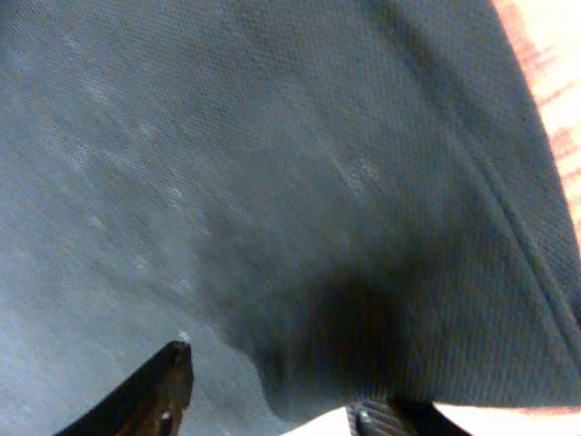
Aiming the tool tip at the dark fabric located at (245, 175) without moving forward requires 0 cm left and 5 cm up.
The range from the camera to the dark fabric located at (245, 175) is 8 cm.
